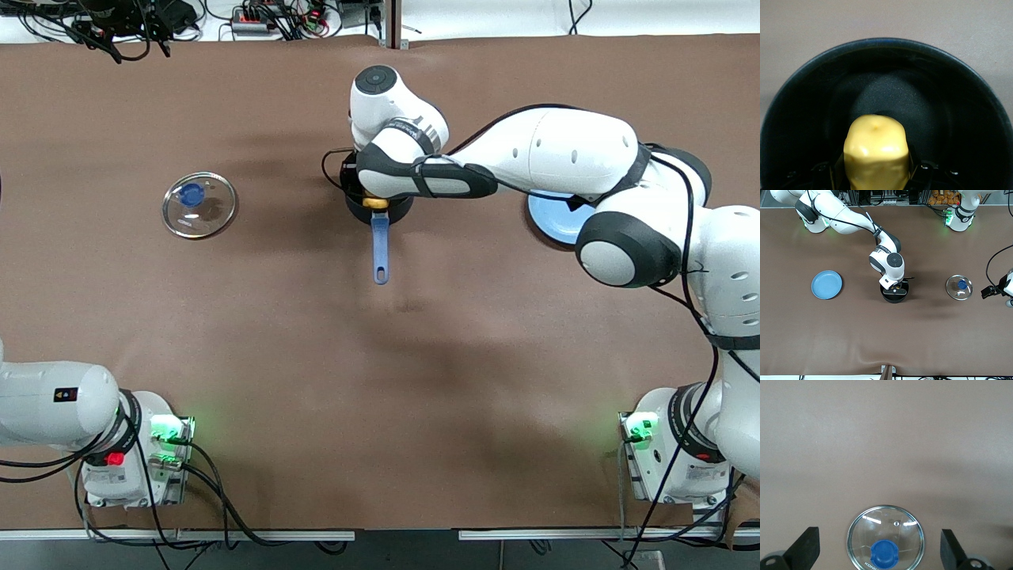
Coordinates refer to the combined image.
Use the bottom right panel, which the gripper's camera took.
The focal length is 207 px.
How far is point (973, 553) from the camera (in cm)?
46.5
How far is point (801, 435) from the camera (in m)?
0.444
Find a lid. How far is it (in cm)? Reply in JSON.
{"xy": [886, 541], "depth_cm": 41.0}
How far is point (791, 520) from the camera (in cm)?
45.8
